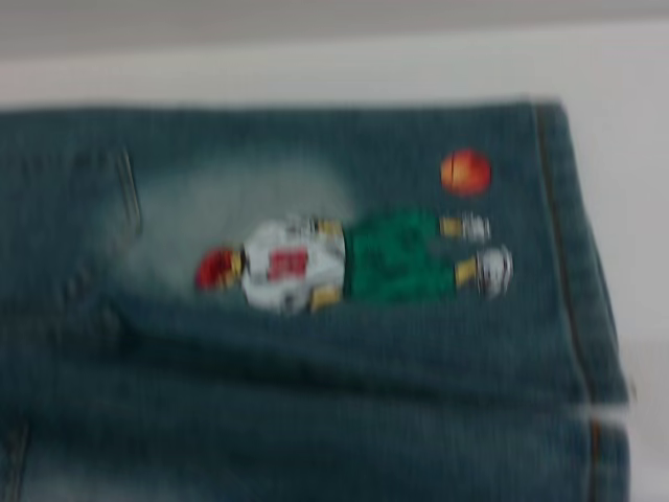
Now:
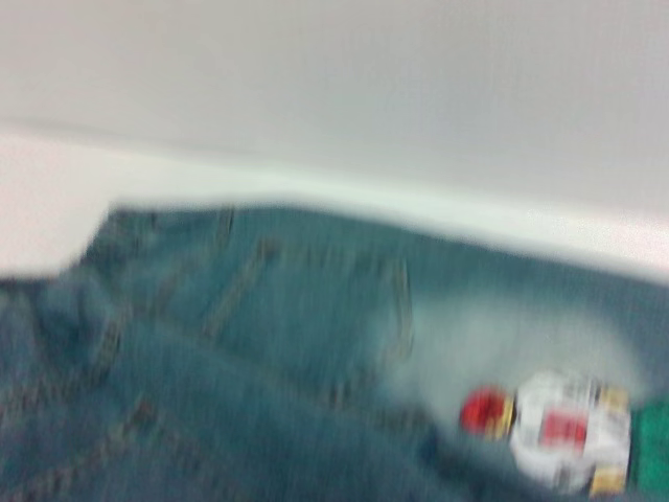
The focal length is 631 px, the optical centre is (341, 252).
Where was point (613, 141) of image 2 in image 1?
out of view
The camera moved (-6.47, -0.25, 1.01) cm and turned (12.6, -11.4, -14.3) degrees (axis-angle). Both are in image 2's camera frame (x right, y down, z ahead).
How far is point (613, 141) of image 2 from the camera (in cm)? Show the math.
Match in image 1: out of view, so can't triangulate
Depth ≈ 37.9 cm
